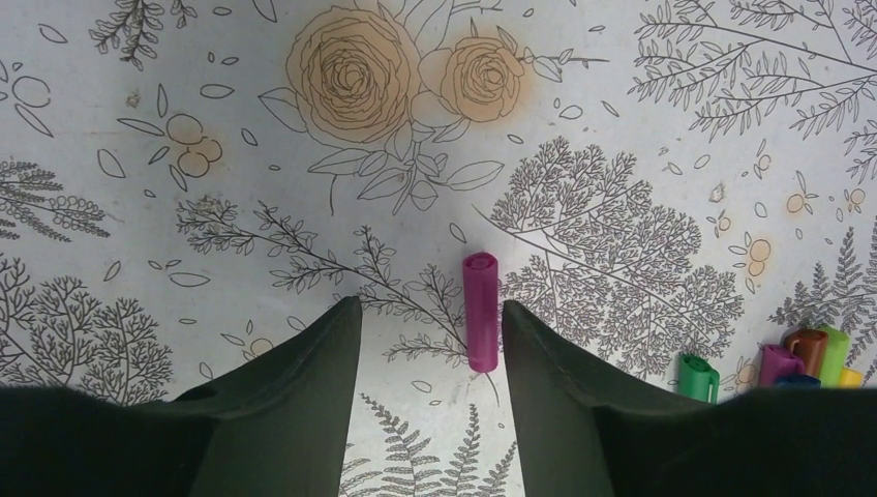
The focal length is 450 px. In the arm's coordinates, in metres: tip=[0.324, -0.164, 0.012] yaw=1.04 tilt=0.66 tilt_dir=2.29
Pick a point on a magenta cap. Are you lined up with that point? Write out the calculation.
Magenta cap: at (479, 264)
Where the gripper would land, going straight down: (428, 300)
Offset right in the image ~ 0.017 m
Offset up in the image ~ 0.013 m
Image right, in the arm's axes = (cos(yaw), sin(yaw)) = (cos(1.04), sin(1.04)) = (0.506, 0.862)
Image up, in the arm's axes = (-sin(yaw), cos(yaw)) = (-0.862, 0.506)
Move = offset right * image right + offset up * image up = 0.017 * (0.506, 0.862) + 0.013 * (-0.862, 0.506) = (-0.003, 0.021) m
Goal = tip + move = (0.324, -0.164) + (-0.003, 0.021) = (0.321, -0.143) m
Distance to move = sqrt((-0.003)**2 + 0.021**2) = 0.021 m
Lined up (within 0.02 m)? 0.021 >= 0.02, so no
